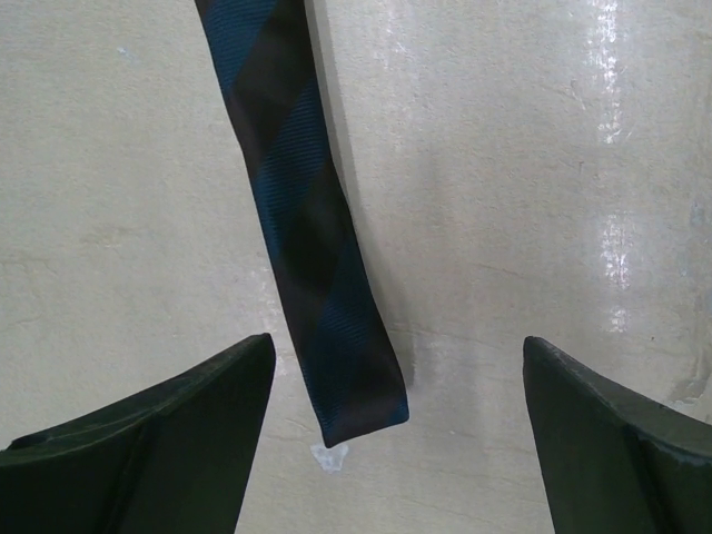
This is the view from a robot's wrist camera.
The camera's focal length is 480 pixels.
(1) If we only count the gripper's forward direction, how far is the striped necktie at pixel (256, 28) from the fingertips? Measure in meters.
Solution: about 0.107 meters
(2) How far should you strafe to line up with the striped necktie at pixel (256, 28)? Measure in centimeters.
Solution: left 5.5 centimeters
